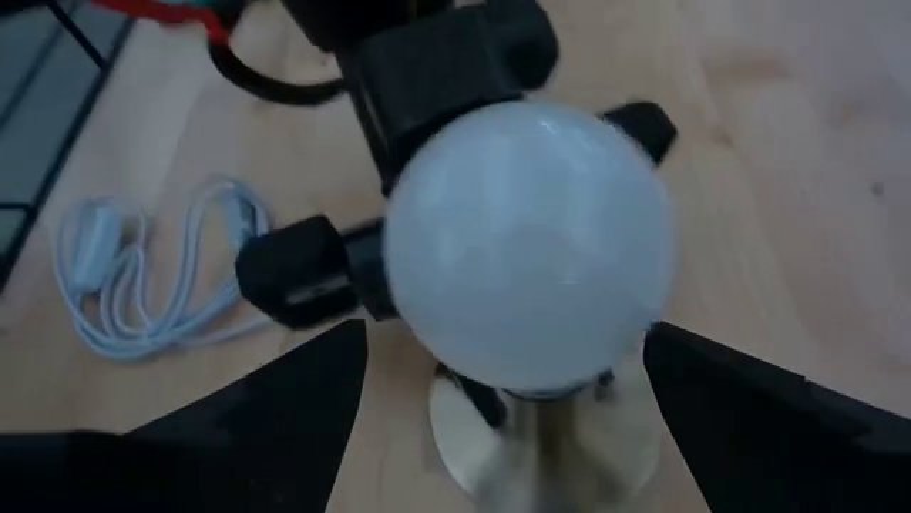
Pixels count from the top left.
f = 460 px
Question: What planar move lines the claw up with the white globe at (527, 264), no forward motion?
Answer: right: 0.3 cm, up: 2.2 cm

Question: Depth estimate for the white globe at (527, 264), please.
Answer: 9.3 cm

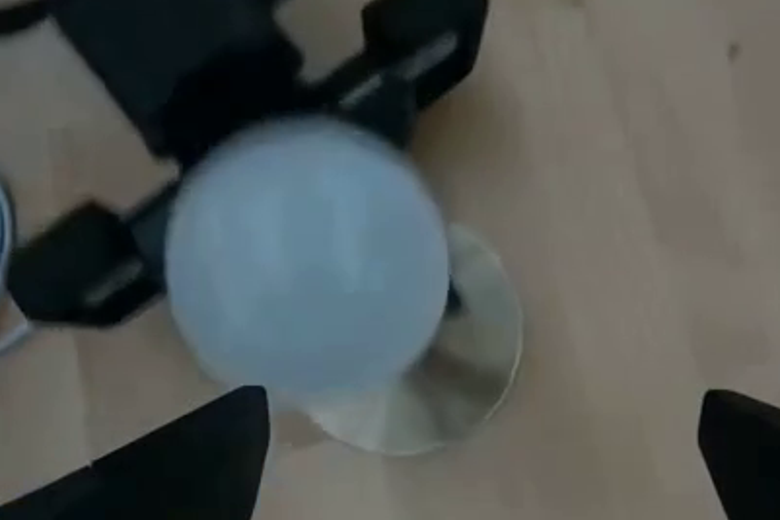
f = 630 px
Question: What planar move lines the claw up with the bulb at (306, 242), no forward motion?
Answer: left: 3.5 cm, up: 2.0 cm

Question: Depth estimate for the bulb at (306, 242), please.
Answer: 13.3 cm

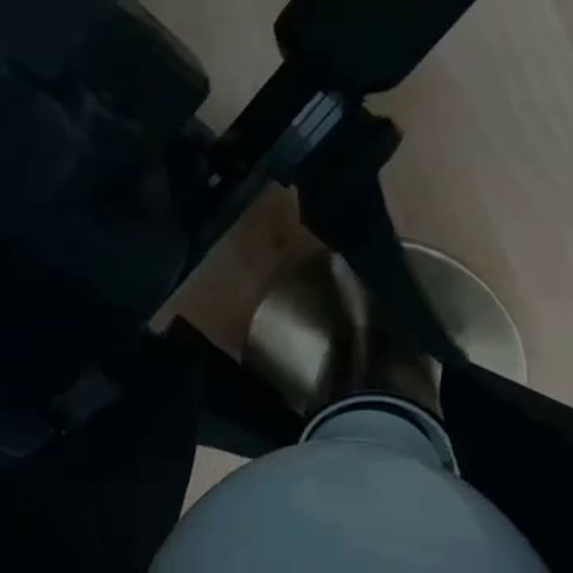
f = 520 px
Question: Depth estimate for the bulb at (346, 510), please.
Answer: 6.3 cm

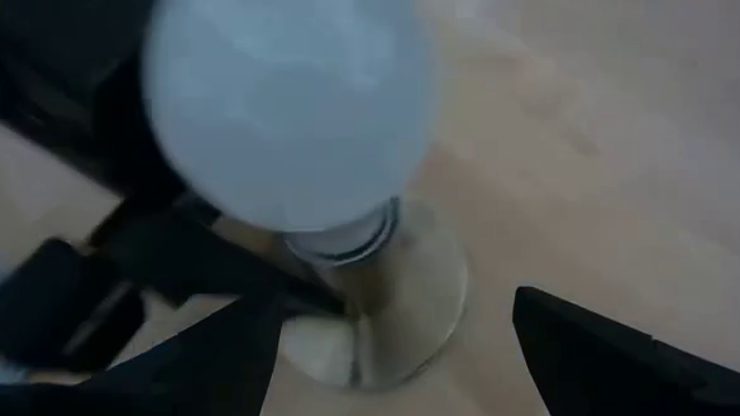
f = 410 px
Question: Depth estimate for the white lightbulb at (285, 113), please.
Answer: 8.6 cm

